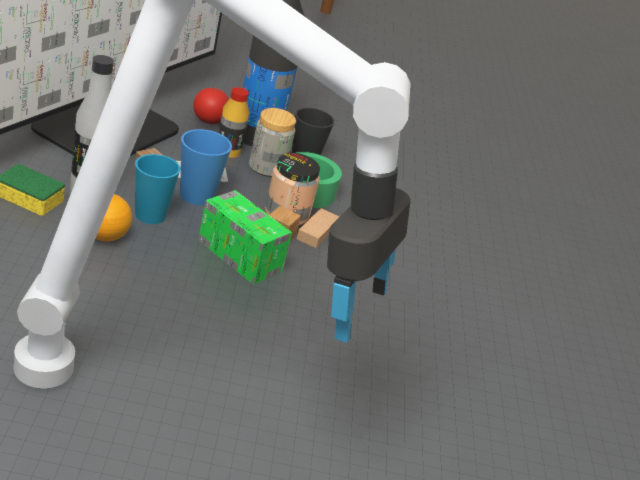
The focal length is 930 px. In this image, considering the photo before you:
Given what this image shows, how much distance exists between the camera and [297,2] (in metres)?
1.58

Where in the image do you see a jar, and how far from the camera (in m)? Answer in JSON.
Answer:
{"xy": [294, 185], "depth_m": 1.460}

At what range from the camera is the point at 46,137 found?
155.2cm

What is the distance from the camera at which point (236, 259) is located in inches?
53.95

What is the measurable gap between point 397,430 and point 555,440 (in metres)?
0.22

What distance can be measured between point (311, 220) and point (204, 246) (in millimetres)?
189

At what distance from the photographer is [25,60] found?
1.37 meters

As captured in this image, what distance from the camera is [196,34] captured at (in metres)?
1.72

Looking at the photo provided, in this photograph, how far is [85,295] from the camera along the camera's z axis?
1258mm

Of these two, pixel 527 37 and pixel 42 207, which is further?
pixel 527 37

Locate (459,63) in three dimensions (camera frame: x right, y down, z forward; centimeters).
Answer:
(34.1, -43.2, 226.9)

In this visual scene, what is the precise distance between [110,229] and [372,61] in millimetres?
1008

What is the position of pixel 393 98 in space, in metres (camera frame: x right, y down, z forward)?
(0.069, -0.133, 0.869)

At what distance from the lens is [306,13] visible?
7.579 feet

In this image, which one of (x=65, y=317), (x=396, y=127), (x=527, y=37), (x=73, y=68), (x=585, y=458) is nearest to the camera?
(x=396, y=127)

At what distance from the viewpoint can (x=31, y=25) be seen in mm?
1343

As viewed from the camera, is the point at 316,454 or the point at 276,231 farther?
the point at 276,231

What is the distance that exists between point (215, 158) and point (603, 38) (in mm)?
1649
